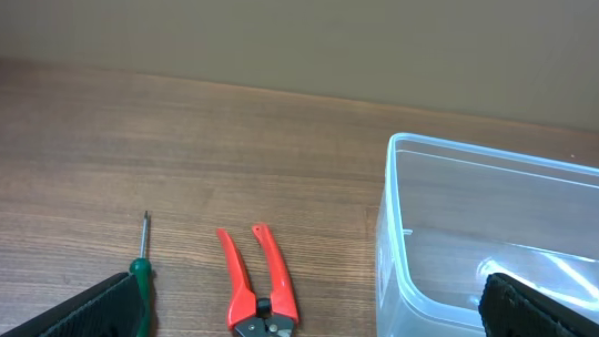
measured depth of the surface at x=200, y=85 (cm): 59.8
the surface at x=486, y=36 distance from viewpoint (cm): 55.1
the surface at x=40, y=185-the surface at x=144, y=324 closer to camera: surface at x=144, y=324
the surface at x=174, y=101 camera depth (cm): 54.3
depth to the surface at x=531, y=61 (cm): 57.2
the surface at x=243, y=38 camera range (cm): 56.8
